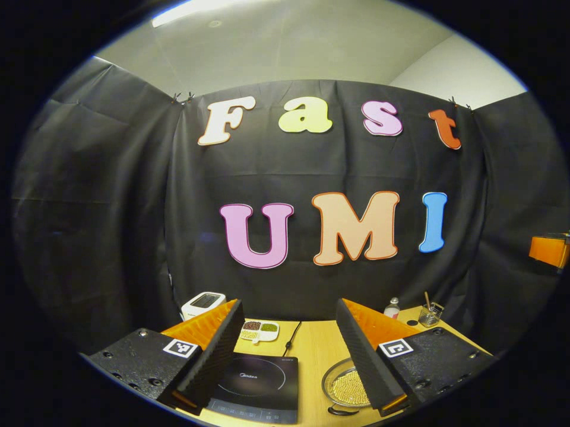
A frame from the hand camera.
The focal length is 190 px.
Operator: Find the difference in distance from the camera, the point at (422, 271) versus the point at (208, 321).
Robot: 560 mm
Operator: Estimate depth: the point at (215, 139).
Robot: 801 mm
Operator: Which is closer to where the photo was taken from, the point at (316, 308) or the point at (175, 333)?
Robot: The point at (175, 333)
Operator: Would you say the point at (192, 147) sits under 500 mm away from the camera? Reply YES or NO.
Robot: NO
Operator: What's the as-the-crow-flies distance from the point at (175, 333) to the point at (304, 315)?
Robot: 795 mm
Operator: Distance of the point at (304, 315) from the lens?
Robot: 728 mm
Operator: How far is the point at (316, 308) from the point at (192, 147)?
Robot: 1033 mm
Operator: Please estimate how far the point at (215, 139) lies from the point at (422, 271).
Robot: 1201 mm
